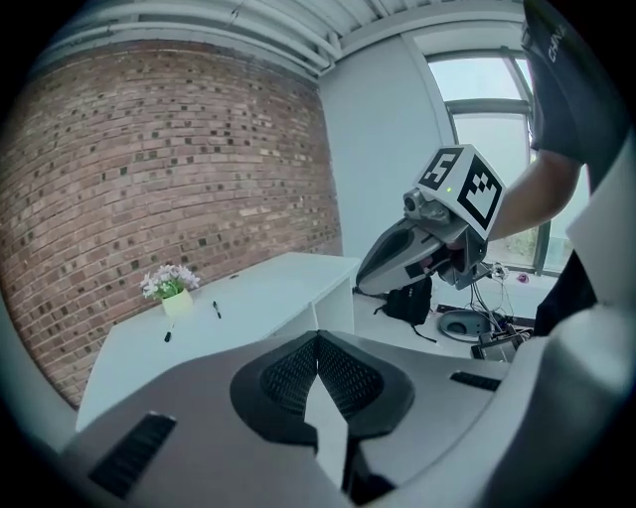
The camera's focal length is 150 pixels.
Give the pixel coordinates of a pen. Answer "not visible" if you can't see it.
(217,310)
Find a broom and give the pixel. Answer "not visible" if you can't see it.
not visible
